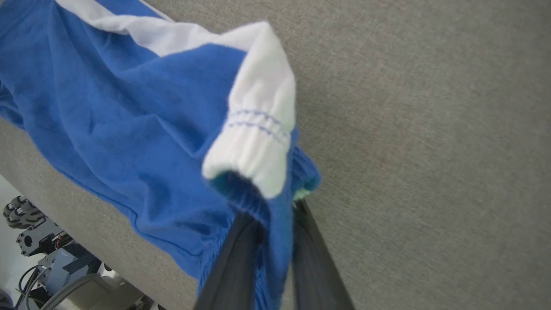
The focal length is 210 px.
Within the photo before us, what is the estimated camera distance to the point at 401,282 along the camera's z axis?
5.77 inches

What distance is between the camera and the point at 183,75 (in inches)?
5.12

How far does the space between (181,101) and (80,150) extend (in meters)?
0.089

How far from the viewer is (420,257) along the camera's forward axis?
0.143 meters

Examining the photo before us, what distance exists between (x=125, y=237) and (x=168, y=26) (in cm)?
17.5

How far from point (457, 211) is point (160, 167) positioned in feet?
0.666

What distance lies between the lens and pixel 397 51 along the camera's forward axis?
0.474 feet

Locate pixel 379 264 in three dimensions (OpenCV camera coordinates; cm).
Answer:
(7.3, 7.8, 14.8)

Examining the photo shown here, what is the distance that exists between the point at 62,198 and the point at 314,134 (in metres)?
0.243

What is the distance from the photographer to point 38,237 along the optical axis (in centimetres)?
42.6

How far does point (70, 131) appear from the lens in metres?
0.153

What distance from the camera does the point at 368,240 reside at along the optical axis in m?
0.148

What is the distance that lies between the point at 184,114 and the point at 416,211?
0.167m

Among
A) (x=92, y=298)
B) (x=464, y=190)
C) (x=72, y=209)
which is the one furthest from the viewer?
(x=92, y=298)

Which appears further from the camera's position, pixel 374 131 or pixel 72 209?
pixel 72 209

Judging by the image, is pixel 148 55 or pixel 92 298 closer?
pixel 148 55

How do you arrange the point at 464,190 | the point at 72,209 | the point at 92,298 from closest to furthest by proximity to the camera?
1. the point at 464,190
2. the point at 72,209
3. the point at 92,298

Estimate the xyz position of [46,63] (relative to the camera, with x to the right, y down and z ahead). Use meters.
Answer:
(-0.188, -0.074, 0.165)

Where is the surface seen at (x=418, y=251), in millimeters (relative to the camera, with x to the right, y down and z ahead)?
(98, 67, 143)

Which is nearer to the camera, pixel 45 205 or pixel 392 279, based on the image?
pixel 392 279

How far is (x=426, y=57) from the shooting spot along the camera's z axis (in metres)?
0.142

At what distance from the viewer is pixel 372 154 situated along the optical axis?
0.473 ft

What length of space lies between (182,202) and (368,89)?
147 mm
